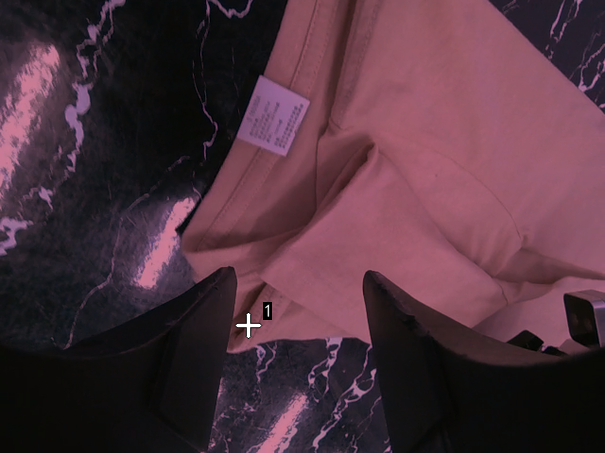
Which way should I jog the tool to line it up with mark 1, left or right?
Confirmed: left.
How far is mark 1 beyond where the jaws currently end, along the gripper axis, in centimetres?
Approx. 1.2 cm.
